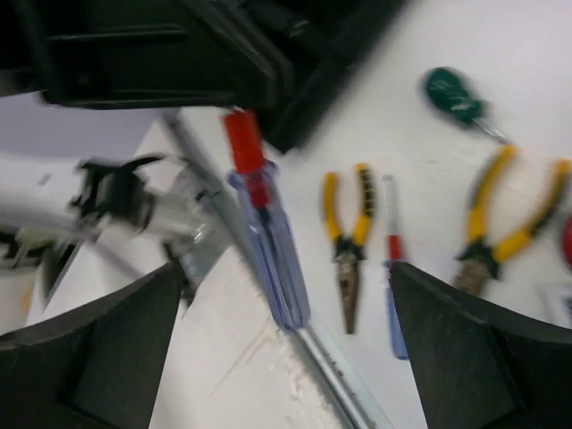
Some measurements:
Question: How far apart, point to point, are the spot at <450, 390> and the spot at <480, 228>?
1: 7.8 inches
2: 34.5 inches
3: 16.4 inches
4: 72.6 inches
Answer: 1: 7.8 inches

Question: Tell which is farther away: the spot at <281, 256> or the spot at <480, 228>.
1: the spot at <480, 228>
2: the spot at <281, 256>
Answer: 1: the spot at <480, 228>

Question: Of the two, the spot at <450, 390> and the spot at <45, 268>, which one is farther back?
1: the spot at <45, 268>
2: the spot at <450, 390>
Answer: 1: the spot at <45, 268>

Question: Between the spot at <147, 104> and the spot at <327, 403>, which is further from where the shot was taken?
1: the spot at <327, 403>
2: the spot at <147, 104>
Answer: 1: the spot at <327, 403>

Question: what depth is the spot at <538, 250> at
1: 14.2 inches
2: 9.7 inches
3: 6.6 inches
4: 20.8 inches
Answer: 2: 9.7 inches

